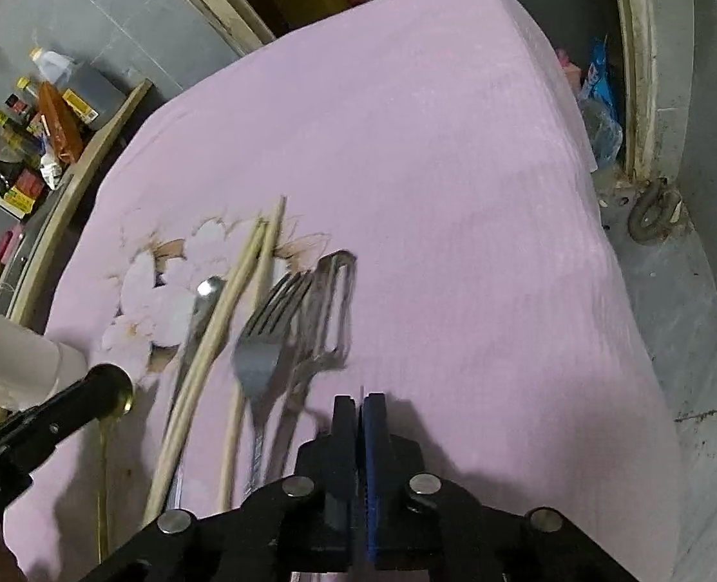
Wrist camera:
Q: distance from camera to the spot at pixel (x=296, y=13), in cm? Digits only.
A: 123.8
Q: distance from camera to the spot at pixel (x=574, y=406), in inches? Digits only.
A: 4.1
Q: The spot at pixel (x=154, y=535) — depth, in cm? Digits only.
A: 5.8
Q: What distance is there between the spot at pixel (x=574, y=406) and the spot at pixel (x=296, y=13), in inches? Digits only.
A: 63.4
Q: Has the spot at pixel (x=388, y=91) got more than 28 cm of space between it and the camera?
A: no
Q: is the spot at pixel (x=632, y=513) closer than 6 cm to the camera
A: no
